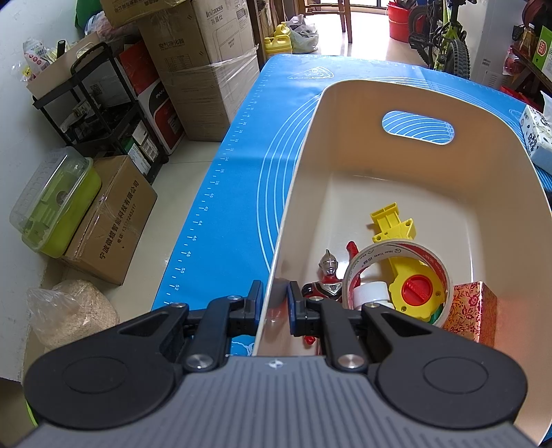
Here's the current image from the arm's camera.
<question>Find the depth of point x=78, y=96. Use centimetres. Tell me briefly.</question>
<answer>It's about 72.4cm away.</answer>
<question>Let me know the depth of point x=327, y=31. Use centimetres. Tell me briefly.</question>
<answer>That's 161.5cm.</answer>
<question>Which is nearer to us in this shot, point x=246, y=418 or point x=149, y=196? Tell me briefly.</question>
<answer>Going with point x=246, y=418.</answer>
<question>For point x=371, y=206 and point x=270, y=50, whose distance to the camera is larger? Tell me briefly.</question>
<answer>The farther one is point x=270, y=50.</answer>
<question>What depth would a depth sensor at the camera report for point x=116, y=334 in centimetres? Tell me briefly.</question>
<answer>Roughly 6.3cm.</answer>
